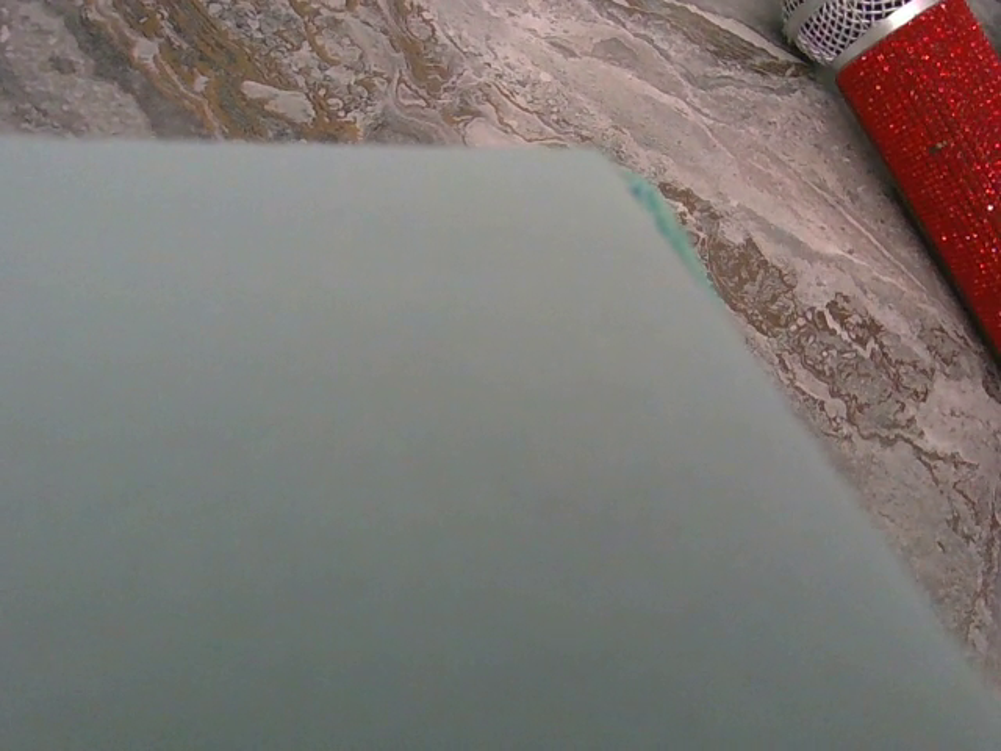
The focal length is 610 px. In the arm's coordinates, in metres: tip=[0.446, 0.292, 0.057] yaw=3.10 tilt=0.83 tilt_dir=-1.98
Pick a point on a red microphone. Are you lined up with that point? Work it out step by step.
Red microphone: at (939, 140)
Where the gripper would land, going straight down: (447, 601)
Error right in the image ≈ 0.154 m
Error up in the image ≈ 0.137 m
Image right, in the arm's axes = (cos(yaw), sin(yaw)) = (cos(3.10), sin(3.10)) = (-0.999, 0.042)
Image up, in the arm's axes = (-sin(yaw), cos(yaw)) = (-0.042, -0.999)
Move = error right × image right + error up × image up = 0.154 × (-0.999, 0.042) + 0.137 × (-0.042, -0.999) = (-0.160, -0.130) m
Target = tip + move = (0.446, 0.292) + (-0.160, -0.130) = (0.286, 0.162) m
Length of the move = √((-0.160)² + (-0.130)²) = 0.206 m
Lined up (within 0.02 m)? 0.206 ≥ 0.02, so no
